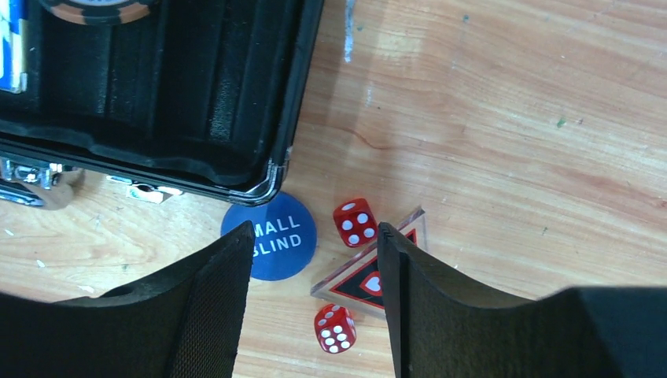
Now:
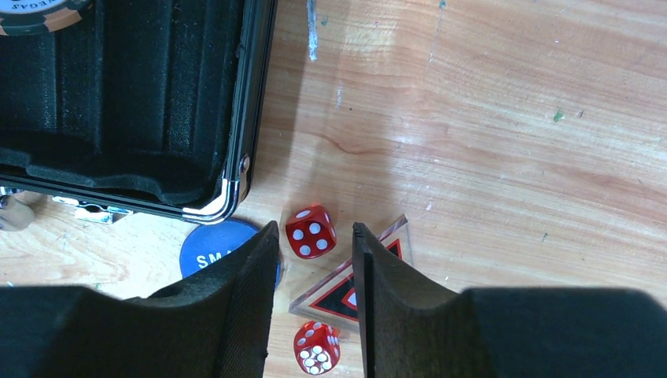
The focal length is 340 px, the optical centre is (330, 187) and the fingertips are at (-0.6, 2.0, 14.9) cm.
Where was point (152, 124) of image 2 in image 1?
[197, 113]
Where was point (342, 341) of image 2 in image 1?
[357, 324]
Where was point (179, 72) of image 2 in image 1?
[225, 66]
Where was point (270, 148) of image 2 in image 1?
[301, 140]
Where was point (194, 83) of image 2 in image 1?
[239, 77]
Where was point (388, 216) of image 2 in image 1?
[406, 207]
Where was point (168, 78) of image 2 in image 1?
[215, 71]
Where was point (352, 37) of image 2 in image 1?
[384, 43]
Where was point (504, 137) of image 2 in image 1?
[513, 139]
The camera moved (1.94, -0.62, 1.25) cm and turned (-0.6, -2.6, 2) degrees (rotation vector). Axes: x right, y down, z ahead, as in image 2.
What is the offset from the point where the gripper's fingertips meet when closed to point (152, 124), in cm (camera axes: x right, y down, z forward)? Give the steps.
Match in image 1: (197, 113)
Lens distortion: small
With the camera's turn undone = (197, 113) rotated by (0.6, 2.6, -2) degrees = (212, 115)
Disparity in x = 212 − 152 = 60 px
Pixels from centre = 212 − 330 = -118 px
Depth = (focal length × move right − pixels from centre × move ahead) ÷ disparity = (340 × 1.94 − (-118) × 1.25) ÷ 60 = (659.6 − (-147.5)) ÷ 60 = 807.1 ÷ 60 = 13.5 cm
Right of the camera = (x − centre x) × depth ÷ focal length = (152 − 330) × 13.5 ÷ 340 = -7.1 cm
Down from the camera = (y − centre y) × depth ÷ focal length = (124 − 187) × 13.5 ÷ 340 = -2.5 cm
From the fingertips = (right, down, depth) − fingertips = (-7.1, -2.5, 13.5) − (-0.6, 2.0, 14.9) = (-6.5, -4.5, -1.4) cm
Between the fingers? no
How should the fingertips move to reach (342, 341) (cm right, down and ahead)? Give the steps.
Match in image 1: (357, 324)
Lens distortion: small
With the camera's turn undone = (357, 324) rotated by (0.6, 2.6, -2) degrees = (377, 319)
Disparity in x = 377 − 342 = 35 px
Pixels from centre = 377 − 330 = 47 px
Depth = (focal length × move right − pixels from centre × move ahead) ÷ disparity = (340 × 1.94 − 47 × 1.25) ÷ 35 = (659.6 − 58.75) ÷ 35 = 600.85 ÷ 35 = 17.2 cm
Right of the camera = (x − centre x) × depth ÷ focal length = (342 − 330) × 17.2 ÷ 340 = 0.6 cm
Down from the camera = (y − centre y) × depth ÷ focal length = (341 − 187) × 17.2 ÷ 340 = 7.8 cm
From the fingertips = (right, down, depth) − fingertips = (0.6, 7.8, 17.2) − (-0.6, 2.0, 14.9) = (1.2, 5.8, 2.3) cm
Between the fingers? no
